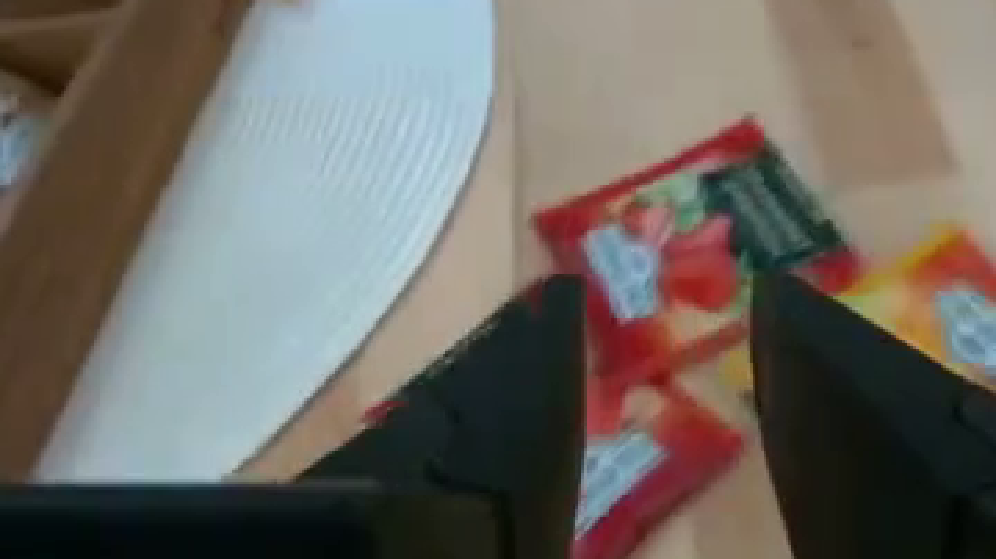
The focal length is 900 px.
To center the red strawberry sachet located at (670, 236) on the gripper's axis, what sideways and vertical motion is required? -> Right: 1.3 cm; down: 6.0 cm
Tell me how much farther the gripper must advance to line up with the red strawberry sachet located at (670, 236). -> Around 15.3 cm
